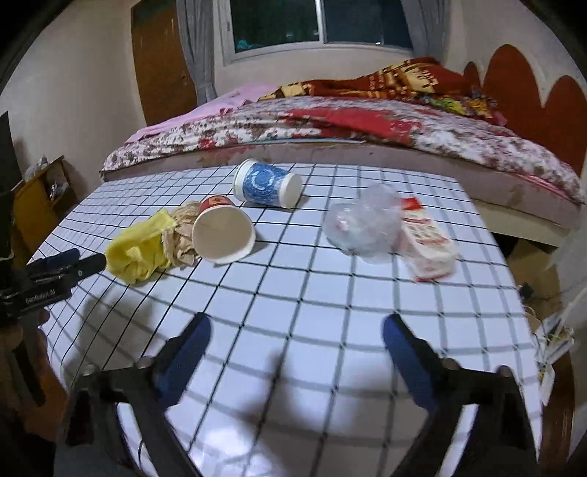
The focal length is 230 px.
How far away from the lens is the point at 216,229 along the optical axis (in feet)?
0.756

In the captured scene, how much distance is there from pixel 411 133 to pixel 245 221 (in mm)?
426

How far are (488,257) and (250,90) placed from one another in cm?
170.8

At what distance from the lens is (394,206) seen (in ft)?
0.679

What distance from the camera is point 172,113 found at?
1729 mm

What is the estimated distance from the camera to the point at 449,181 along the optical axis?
0.357m

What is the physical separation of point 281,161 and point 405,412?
53.1cm

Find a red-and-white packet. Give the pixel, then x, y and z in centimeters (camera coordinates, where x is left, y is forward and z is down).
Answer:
[427, 243], at (-13.1, 19.6, -0.9)

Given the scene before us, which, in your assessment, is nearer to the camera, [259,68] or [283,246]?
[283,246]

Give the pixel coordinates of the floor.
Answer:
[531, 264]

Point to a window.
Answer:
[319,22]

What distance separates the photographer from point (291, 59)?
4.413 ft

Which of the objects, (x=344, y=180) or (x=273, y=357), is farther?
(x=344, y=180)

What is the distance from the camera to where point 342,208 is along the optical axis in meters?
0.234

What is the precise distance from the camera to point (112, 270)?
0.671 feet

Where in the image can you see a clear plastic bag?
[361,222]

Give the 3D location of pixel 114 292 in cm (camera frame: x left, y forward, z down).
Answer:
(24.9, 23.2, 5.4)

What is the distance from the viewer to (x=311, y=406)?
136mm

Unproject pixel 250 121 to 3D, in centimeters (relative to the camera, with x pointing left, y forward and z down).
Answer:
(11.1, 48.5, -32.8)

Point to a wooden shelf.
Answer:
[40, 198]

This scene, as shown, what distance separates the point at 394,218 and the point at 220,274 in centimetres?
19.5

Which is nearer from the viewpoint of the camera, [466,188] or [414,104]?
[466,188]
